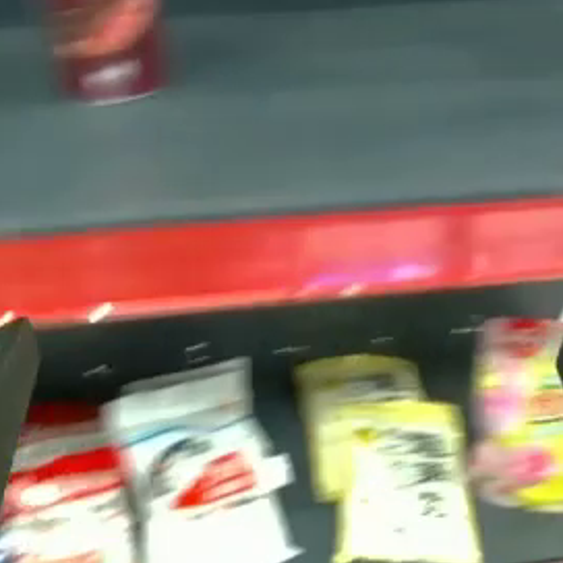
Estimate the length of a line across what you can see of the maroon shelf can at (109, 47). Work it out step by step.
Actual size ≈ 6.8 cm
Edges: (52, 47), (162, 47)
Size in the image = 162 - 52 = 110 px
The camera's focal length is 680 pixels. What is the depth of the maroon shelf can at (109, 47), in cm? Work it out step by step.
Depth = focal length * actual size / size in the image = 680 * 6.8 / 110 = 42.0 cm
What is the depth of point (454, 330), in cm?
81.2
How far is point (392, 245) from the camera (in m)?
0.333
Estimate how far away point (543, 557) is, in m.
0.654
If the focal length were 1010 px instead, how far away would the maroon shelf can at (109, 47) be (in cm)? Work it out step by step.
Depth = focal length * actual size / size in the image = 1010 * 6.8 / 110 = 62.4 cm
